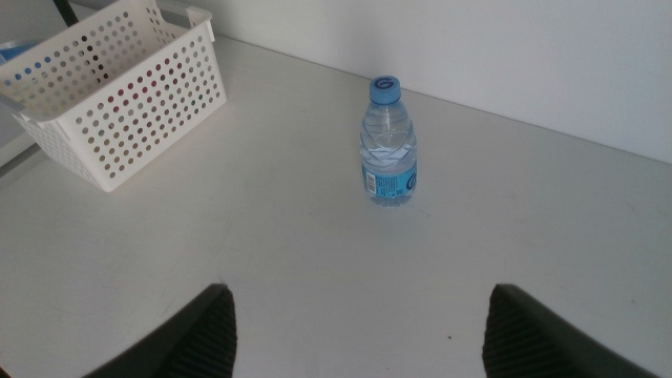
Prompt: How wide do my fingers need to spread to hold the blue cap?
Response: 3.0 cm

